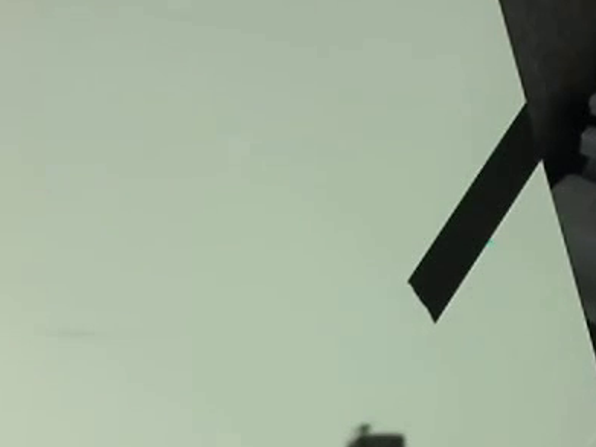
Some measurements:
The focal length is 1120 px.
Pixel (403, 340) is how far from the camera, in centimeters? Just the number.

59.3

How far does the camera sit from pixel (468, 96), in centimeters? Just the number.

54.2

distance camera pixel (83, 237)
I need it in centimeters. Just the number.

37.4

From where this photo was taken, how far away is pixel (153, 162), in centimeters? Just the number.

38.5

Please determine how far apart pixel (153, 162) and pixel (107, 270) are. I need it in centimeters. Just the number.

3.9

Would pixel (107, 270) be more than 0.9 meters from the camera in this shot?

No

